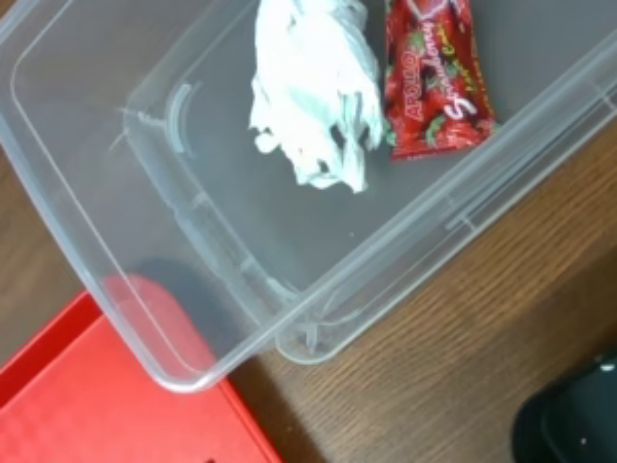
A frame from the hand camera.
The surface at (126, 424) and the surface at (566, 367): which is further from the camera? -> The surface at (126, 424).
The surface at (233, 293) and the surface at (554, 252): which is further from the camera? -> The surface at (233, 293).
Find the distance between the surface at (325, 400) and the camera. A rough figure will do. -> Depth: 35 cm.
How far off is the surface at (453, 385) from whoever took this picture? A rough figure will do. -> The depth is 32 cm.
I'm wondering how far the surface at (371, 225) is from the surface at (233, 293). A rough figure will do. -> My estimate is 8 cm.
